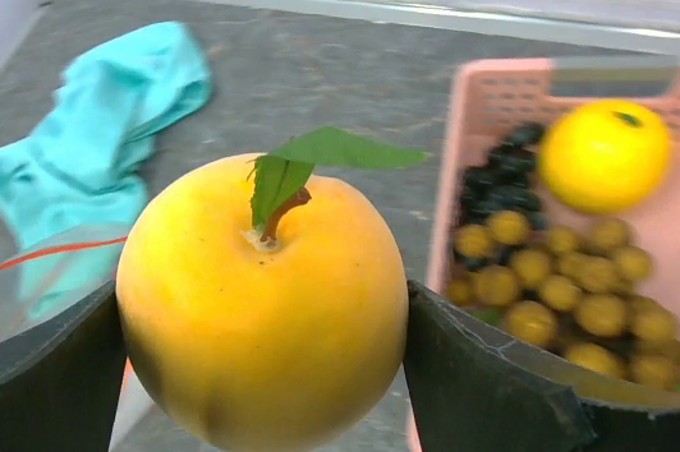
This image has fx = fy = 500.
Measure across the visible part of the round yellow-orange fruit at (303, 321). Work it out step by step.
True span ≈ 7.1 cm
Opposite edges: (119, 265), (403, 352)
Apparent span = √((403 − 119)² + (352 − 265)²) = 297 px
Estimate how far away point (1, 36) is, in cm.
77.5
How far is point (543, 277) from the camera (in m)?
0.32
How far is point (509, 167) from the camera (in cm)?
38.0
